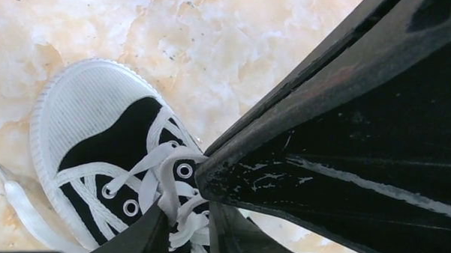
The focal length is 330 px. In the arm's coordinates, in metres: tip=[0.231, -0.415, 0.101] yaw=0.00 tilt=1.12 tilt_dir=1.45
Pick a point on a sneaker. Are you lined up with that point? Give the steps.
Sneaker: pixel (118, 155)
Spot straight below the gripper: (192, 200)
Offset right in the picture: about -0.034 m
Offset up in the picture: about 0.028 m
Picture right, in the arm's axes = (cos(yaw), sin(yaw)) = (cos(0.00), sin(0.00)) = (1.000, 0.000)
Picture up, in the arm's axes = (-sin(yaw), cos(yaw)) = (0.000, 1.000)
Move = offset right * picture right + offset up * picture up = -0.034 * (1.000, 0.000) + 0.028 * (0.000, 1.000) = (-0.034, 0.028) m
New position = tip + move = (0.231, -0.415) + (-0.034, 0.028) = (0.197, -0.387) m
Length of the move = sqrt((-0.034)^2 + 0.028^2) = 0.044 m
Lined up (within 0.02 m)? 0.044 >= 0.02, so no
